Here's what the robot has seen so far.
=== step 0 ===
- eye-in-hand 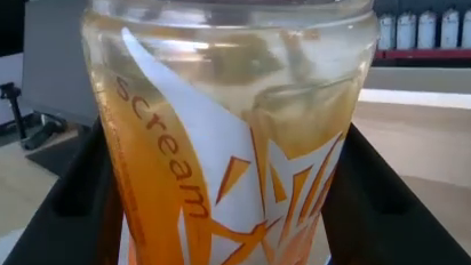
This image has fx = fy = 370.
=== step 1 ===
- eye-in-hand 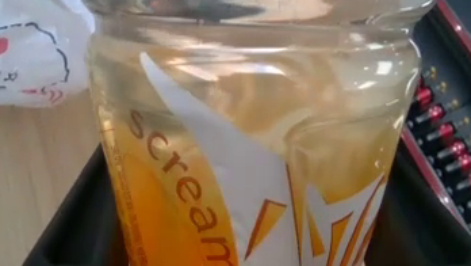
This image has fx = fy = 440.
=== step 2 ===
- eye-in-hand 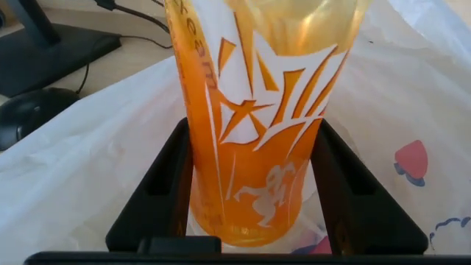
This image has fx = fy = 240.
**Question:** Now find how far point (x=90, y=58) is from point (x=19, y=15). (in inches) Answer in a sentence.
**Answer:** Measured point to point, point (x=19, y=15) and point (x=90, y=58) are 5.2 in apart.

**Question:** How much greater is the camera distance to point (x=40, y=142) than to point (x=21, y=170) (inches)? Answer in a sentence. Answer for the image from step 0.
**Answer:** Compared with point (x=21, y=170), point (x=40, y=142) is farther from the lens by 5.4 in.

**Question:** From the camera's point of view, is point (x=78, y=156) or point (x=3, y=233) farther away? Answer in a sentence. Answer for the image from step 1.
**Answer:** Comparing point (x=3, y=233) with point (x=78, y=156), the object at greater depth is point (x=78, y=156).

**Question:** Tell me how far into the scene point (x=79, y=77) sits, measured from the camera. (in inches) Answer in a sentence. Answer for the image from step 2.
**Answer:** Point (x=79, y=77) is at a depth of 11.1 in.

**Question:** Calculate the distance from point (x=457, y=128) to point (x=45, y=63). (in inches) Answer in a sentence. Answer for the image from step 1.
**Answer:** In the real scene, point (x=457, y=128) and point (x=45, y=63) are separated by 75.8 in, point to point.

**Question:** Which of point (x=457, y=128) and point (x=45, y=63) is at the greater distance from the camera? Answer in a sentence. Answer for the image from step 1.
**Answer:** Looking at point (x=457, y=128) and point (x=45, y=63), the one further back is point (x=457, y=128).

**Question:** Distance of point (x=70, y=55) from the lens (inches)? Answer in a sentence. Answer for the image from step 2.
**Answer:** Judging by eye, point (x=70, y=55) is 12.0 in from the camera.

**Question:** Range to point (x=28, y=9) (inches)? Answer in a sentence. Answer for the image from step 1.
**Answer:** Along the camera's viewing axis, point (x=28, y=9) is 7.4 in out.

